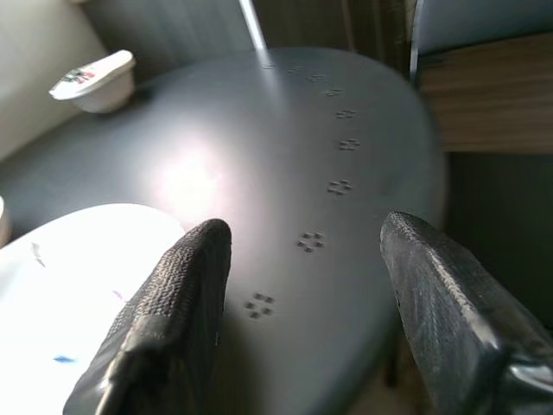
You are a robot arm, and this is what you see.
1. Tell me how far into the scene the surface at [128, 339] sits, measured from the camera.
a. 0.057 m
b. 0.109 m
a.
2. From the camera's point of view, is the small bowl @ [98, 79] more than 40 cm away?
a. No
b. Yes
b.
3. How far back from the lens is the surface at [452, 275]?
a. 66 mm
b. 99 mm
a.
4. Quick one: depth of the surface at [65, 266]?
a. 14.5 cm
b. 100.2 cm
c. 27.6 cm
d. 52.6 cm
c.
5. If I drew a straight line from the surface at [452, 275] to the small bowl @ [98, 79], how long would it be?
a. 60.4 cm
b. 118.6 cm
a.
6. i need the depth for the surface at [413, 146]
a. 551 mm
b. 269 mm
b.
